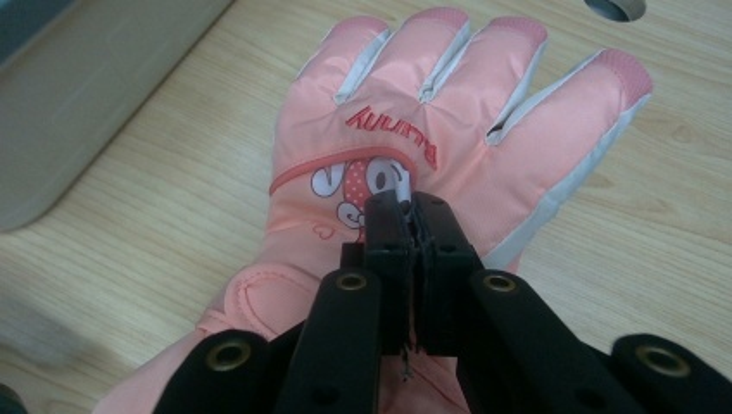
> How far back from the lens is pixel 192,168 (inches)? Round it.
8 in
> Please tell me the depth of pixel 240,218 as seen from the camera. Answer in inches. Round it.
8 in
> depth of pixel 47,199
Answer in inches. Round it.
7 in
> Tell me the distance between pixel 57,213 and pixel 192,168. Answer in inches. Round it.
3 in
